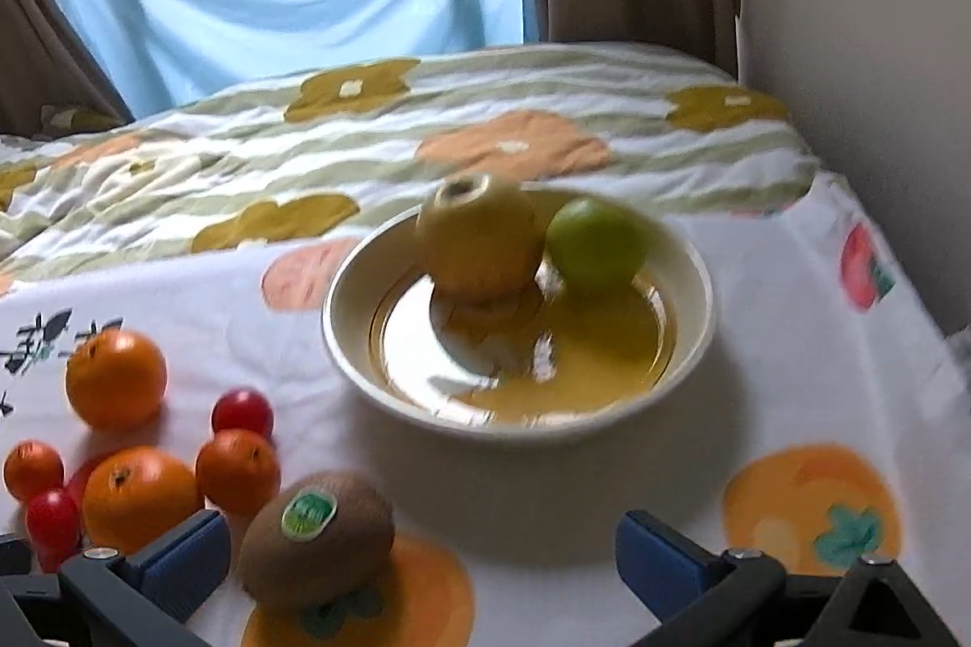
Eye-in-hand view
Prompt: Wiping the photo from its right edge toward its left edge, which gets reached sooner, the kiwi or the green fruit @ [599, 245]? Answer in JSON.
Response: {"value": "the green fruit"}

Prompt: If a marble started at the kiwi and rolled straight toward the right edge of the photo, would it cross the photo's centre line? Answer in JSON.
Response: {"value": "yes"}

